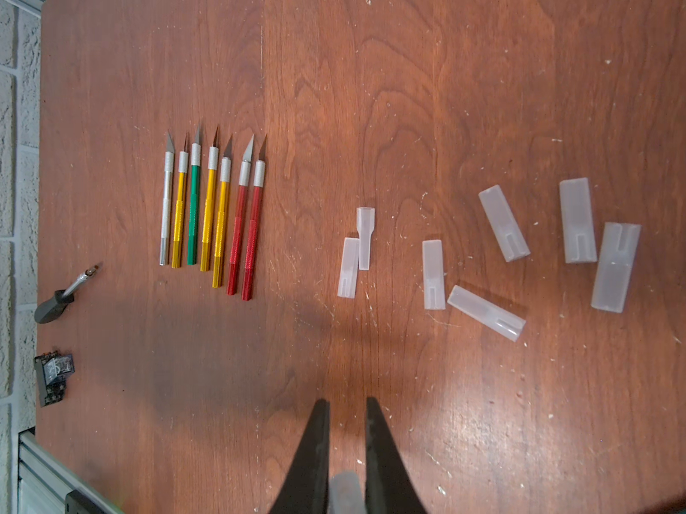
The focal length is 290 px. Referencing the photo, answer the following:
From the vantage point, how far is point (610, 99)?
143 mm

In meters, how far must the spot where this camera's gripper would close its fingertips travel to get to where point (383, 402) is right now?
0.117

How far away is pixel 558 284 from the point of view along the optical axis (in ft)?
0.504

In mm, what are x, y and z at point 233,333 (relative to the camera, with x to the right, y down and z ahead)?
(-102, 66, 271)

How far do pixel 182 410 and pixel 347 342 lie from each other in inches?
8.38

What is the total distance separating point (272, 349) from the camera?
249 mm

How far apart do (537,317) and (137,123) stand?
44.2 cm

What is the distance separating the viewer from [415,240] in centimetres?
19.1

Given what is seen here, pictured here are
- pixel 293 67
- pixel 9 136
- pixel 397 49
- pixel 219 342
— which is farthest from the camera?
pixel 9 136

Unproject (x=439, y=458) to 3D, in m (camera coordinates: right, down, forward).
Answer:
(0.061, 0.119, 0.183)

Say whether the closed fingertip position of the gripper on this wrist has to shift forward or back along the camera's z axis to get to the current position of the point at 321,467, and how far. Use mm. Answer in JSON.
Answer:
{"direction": "back", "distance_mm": 26}

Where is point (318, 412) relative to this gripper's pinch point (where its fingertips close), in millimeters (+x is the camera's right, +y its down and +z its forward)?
(-10, -4, -6)

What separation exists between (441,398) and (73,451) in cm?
53.5

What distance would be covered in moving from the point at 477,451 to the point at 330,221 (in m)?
0.169

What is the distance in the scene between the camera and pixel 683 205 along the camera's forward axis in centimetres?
13.1

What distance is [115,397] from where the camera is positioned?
36.8cm

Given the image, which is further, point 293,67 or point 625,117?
point 293,67

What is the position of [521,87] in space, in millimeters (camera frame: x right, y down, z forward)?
(102, -91, 162)

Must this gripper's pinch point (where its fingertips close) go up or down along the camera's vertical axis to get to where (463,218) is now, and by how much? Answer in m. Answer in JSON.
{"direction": "up", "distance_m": 0.072}

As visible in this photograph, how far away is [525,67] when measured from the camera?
0.161 metres

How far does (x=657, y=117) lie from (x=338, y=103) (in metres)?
0.182

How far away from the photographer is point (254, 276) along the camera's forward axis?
0.258 metres

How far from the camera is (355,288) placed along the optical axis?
208 millimetres

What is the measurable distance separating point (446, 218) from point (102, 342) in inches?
17.66

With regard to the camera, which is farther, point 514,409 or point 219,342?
point 219,342

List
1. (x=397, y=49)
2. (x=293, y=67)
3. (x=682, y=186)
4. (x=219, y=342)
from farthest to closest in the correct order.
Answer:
(x=219, y=342)
(x=293, y=67)
(x=397, y=49)
(x=682, y=186)
